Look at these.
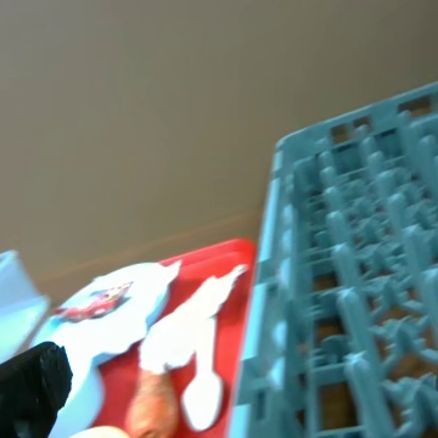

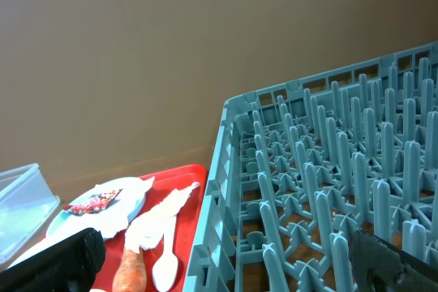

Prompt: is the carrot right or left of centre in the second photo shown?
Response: left

